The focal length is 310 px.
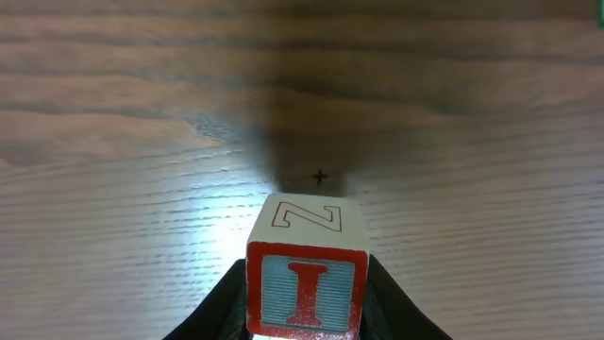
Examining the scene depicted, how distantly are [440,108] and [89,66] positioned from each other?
13.6 centimetres

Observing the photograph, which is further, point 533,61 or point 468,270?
point 468,270

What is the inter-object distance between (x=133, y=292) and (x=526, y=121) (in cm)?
18.6

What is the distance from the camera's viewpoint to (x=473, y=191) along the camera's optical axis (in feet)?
0.420

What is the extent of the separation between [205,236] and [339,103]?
0.081m

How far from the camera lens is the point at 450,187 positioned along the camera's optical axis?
12.8cm

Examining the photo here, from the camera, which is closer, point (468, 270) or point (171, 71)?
point (171, 71)

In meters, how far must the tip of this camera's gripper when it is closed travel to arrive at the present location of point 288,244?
0.027

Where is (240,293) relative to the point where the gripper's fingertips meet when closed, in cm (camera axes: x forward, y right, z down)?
(-1.5, -1.5, -0.2)

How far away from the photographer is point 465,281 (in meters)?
0.140

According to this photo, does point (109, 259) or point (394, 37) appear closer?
point (394, 37)

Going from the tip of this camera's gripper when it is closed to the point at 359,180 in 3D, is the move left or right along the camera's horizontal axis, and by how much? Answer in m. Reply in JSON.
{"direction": "right", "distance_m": 0.025}

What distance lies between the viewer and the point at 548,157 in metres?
0.124

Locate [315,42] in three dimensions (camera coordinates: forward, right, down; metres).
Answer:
(0.113, 0.006, -0.047)

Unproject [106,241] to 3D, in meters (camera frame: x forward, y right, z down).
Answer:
(0.135, -0.086, 0.032)

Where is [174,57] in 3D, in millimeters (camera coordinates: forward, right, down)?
(115, -47, -42)

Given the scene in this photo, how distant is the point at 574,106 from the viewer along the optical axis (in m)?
0.118

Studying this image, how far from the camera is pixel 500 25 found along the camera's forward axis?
111 mm

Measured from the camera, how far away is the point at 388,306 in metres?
0.066

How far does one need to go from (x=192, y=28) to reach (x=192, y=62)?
1.2 cm

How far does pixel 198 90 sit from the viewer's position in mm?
118

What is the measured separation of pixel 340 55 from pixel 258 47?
0.031 metres

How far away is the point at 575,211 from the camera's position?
130 millimetres

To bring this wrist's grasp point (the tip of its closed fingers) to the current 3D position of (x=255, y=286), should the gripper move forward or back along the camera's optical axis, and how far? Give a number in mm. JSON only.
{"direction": "back", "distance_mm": 19}

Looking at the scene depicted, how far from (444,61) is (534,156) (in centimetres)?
5.5
